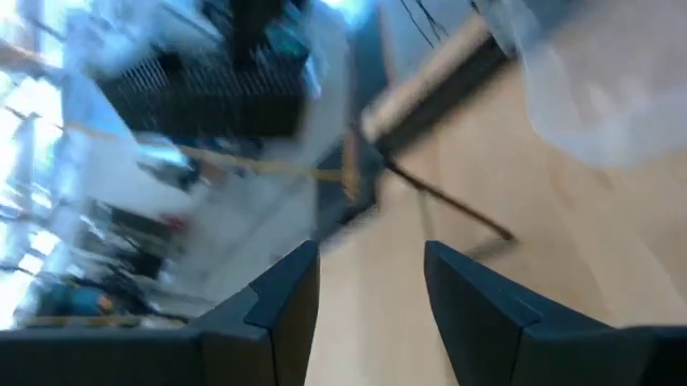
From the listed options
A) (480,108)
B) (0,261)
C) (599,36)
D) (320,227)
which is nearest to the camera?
(599,36)

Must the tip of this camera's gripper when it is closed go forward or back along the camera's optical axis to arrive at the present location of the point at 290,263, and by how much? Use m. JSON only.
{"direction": "back", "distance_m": 0.022}

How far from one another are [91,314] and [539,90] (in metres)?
3.07

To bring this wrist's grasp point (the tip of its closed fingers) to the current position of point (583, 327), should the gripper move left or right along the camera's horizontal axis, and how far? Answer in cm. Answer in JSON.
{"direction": "right", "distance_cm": 2.9}

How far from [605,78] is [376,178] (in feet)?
1.17

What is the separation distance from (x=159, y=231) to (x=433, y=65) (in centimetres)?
419.9

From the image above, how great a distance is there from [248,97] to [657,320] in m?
0.32

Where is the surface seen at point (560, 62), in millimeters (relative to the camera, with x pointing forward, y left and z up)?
(402, -251, 156)

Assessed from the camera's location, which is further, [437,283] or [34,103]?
[34,103]

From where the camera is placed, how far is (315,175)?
110.61 inches

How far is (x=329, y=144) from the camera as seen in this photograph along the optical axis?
2.75m

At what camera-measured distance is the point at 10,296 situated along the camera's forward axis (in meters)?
2.49

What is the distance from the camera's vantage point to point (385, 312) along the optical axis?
270 millimetres

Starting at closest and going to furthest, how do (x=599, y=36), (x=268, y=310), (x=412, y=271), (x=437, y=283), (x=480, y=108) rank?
(x=268, y=310)
(x=437, y=283)
(x=412, y=271)
(x=599, y=36)
(x=480, y=108)

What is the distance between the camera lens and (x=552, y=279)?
1.051 ft

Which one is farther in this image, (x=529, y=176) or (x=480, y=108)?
(x=480, y=108)

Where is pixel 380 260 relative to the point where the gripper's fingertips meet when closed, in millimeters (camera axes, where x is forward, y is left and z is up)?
(189, -19, -36)

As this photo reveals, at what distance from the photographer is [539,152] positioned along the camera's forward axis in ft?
1.25

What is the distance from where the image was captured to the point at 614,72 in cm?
34.5

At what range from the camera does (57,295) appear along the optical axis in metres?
2.36

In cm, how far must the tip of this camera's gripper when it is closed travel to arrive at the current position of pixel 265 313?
5.3

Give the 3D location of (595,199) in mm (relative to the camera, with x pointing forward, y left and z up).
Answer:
(315, -228, -4)

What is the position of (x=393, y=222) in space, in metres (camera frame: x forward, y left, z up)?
(0.303, -0.041, -0.023)

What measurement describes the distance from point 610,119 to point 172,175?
439.0 cm

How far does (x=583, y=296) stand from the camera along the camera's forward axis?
0.29 m

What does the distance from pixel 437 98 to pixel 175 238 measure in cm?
423.0

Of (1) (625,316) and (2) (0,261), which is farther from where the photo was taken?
(2) (0,261)
